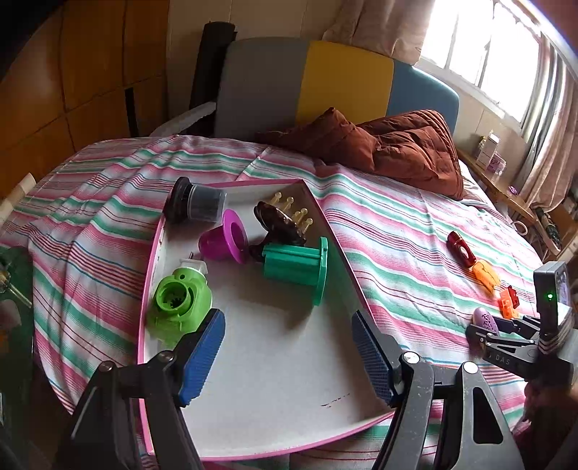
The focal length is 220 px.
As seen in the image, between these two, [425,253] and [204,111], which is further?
[204,111]

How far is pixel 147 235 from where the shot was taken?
0.250 meters

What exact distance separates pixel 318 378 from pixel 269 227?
0.149 metres

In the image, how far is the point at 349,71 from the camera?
67.3 centimetres

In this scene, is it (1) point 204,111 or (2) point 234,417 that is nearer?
(2) point 234,417

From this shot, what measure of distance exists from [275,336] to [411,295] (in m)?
0.168

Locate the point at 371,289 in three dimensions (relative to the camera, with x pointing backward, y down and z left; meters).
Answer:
(-0.219, 0.038, -0.089)

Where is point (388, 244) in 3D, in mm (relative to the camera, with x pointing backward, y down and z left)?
(-291, -12, -144)

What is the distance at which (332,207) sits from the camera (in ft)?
1.023

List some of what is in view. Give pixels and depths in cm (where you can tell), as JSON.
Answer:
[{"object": "brown brush", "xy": [282, 221], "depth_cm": 20.5}, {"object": "dark jar", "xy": [197, 204], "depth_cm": 23.9}, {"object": "egg", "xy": [486, 320]}, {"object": "green spool", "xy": [296, 266], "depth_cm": 20.2}, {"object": "magenta cup", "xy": [231, 237], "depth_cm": 20.5}]

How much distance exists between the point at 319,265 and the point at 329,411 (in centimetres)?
12.9

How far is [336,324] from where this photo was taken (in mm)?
199

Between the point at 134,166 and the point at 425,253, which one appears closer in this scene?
the point at 425,253

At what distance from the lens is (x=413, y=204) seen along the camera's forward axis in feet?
1.257

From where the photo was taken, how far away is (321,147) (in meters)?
0.405

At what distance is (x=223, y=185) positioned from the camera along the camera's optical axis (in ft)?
0.931

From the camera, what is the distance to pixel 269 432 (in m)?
0.130

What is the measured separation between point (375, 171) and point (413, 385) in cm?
43.9
